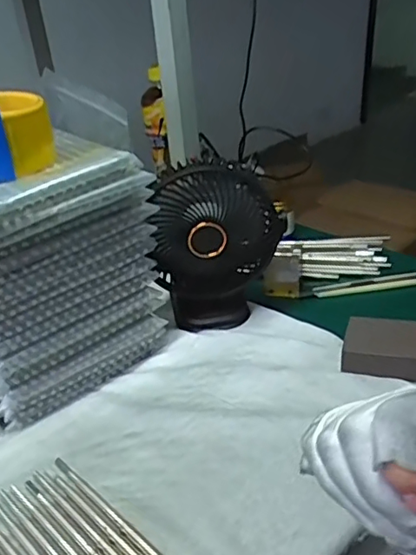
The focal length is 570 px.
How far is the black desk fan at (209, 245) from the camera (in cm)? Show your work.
Edges: (217, 158), (217, 329)
True size ≈ 18.5 cm
Apparent size = 329 - 158 = 171 px
Distance from the camera = focal length * true size / apparent size = 570 * 18.5 / 171 = 61.7 cm
